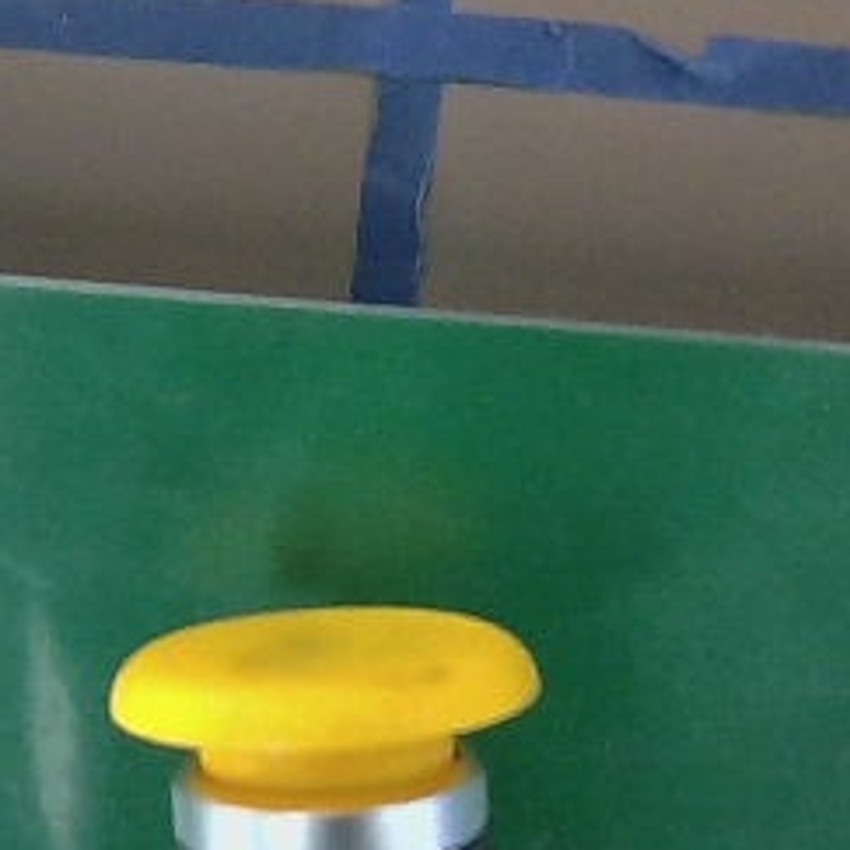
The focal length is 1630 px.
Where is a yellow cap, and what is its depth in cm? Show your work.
Pixel: (316, 708)
Opposite edges: (113, 706), (522, 706)
Size in pixels = 522 − 113 = 409 px
Real size ≈ 3.9 cm
Depth = focal length × real size / size in pixels = 1630 × 3.9 / 409 = 15.5 cm
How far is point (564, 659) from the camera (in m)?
0.179
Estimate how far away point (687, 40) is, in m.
0.233
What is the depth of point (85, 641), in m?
0.181
